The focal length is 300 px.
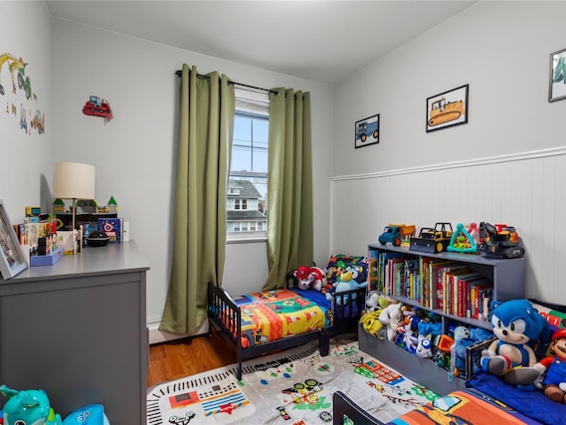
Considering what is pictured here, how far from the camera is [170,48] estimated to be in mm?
2651

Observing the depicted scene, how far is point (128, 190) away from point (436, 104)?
103 inches

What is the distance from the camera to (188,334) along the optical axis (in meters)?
2.69

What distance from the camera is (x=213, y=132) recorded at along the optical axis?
2.70m

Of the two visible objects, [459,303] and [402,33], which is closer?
[459,303]

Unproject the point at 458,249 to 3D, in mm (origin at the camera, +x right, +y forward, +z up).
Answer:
(1164, 1964, -245)

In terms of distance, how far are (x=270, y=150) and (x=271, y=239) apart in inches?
36.2

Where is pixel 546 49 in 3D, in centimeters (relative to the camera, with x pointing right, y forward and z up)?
(156, 174, 96)

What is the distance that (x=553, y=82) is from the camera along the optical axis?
1.71 meters

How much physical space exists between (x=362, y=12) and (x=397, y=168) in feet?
4.17

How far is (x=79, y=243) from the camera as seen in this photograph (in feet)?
5.84

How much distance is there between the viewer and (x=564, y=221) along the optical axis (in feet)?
5.48

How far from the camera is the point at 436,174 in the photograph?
7.73 feet

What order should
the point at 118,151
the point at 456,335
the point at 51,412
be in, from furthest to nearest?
the point at 118,151, the point at 456,335, the point at 51,412

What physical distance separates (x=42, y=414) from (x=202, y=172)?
2076 millimetres

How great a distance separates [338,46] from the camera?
8.67 feet

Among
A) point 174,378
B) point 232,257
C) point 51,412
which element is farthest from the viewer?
point 232,257

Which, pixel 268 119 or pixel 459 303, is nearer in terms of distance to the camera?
pixel 459 303

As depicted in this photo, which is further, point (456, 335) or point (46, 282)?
point (456, 335)

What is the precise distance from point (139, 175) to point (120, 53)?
39.9 inches

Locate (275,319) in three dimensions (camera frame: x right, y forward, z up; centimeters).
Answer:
(-6, 225, -81)

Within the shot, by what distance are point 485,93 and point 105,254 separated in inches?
103

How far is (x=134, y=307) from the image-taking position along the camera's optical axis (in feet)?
3.94
